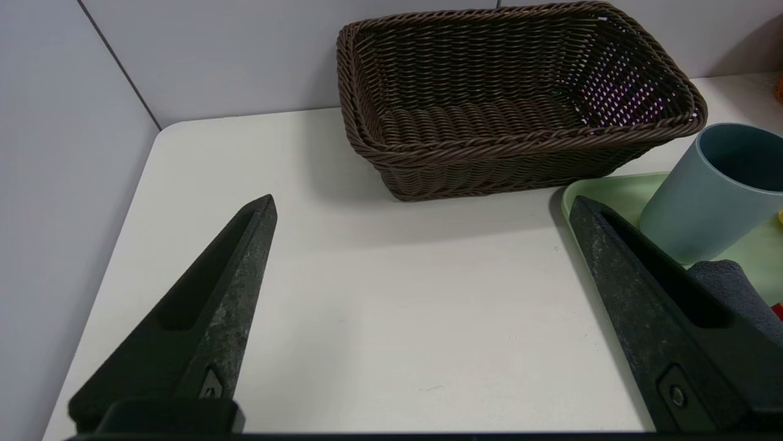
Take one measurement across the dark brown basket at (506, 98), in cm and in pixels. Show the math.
Real size ≈ 29.5 cm
Opposite edges: (342, 113), (690, 83)
Size in pixels = √((690 - 342)² + (113 - 83)²) = 349 px
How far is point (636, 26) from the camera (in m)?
0.38
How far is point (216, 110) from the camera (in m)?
0.47
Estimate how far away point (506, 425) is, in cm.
27.1
